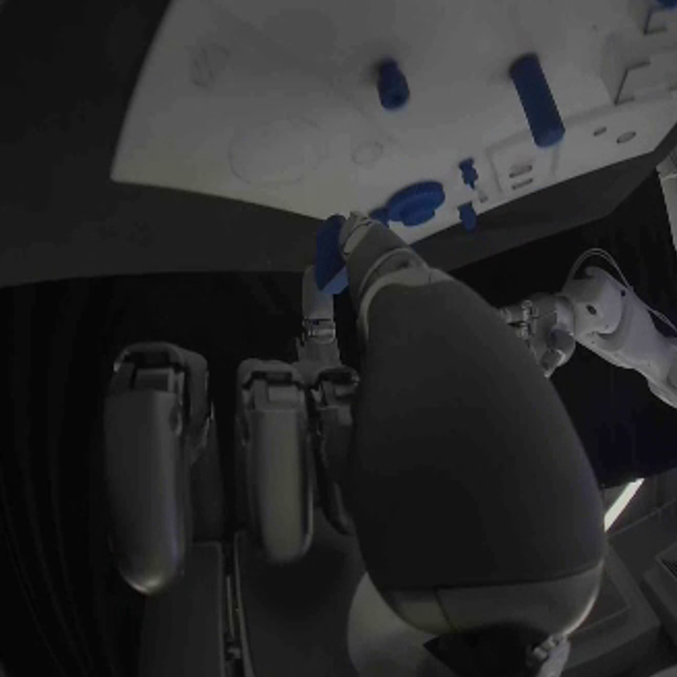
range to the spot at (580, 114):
140 millimetres
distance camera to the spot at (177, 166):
140 millimetres
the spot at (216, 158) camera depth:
146 millimetres
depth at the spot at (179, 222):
204 millimetres
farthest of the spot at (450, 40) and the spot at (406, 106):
the spot at (406, 106)
